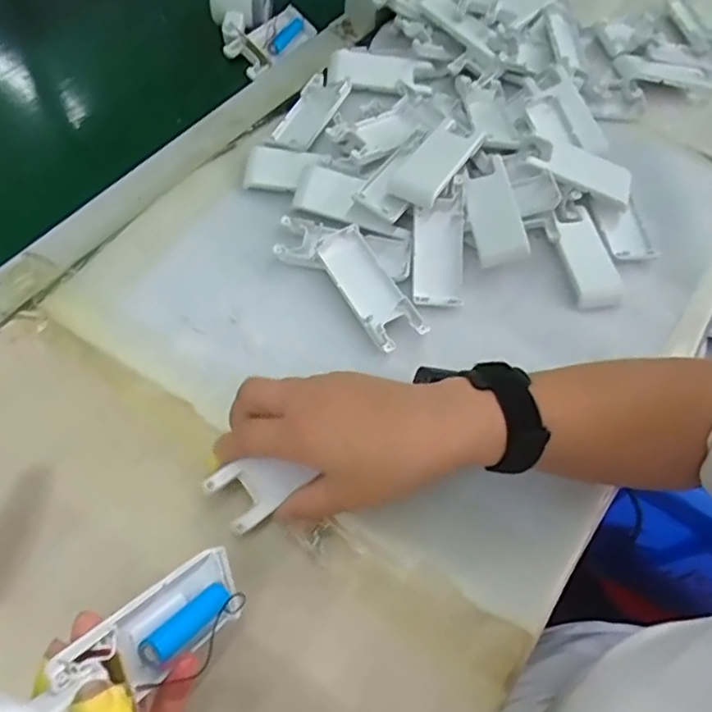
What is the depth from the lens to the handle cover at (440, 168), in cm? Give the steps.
Edges: (477, 132), (417, 207)
True span across the view ≈ 7.7 cm
Apparent span = √((477 − 417)² + (207 − 132)²) = 96 px
Focal length ≈ 650 px
Depth = focal length × true span / apparent span = 650 × 7.7 / 96 = 52.1 cm
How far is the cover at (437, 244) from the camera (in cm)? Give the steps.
Edges: (441, 196), (439, 307)
True span across the view ≈ 8.6 cm
Apparent span = √((441 − 439)² + (307 − 196)²) = 111 px
Depth = focal length × true span / apparent span = 650 × 8.6 / 111 = 50.4 cm
